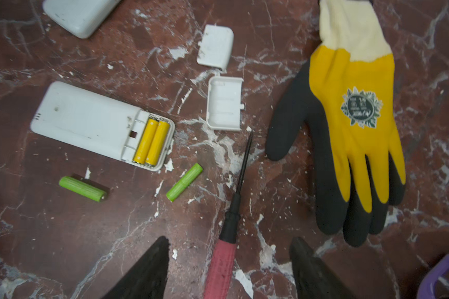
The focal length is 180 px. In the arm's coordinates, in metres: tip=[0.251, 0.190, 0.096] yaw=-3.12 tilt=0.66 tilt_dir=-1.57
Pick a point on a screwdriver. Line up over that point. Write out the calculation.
Screwdriver: pixel (224, 252)
Spot straight below the gripper: (224, 216)
Gap right in the picture ≈ -0.001 m
Gap up in the picture ≈ -0.028 m
Picture right, in the arm's axes = (cos(yaw), sin(yaw)) = (cos(-3.12), sin(-3.12)) = (-1.000, -0.022)
Picture up, in the arm's axes = (-sin(yaw), cos(yaw)) = (0.022, -1.000)
Move = gap right × picture right + gap up × picture up = -0.001 × (-1.000, -0.022) + (-0.028) × (0.022, -1.000) = (0.000, 0.028) m
Goal = tip + move = (0.251, 0.190) + (0.000, 0.028) = (0.251, 0.218) m
Distance to move = √(0.000² + 0.028²) = 0.028 m
Already lined up (within 0.02 m)? 0.028 ≥ 0.02, so no
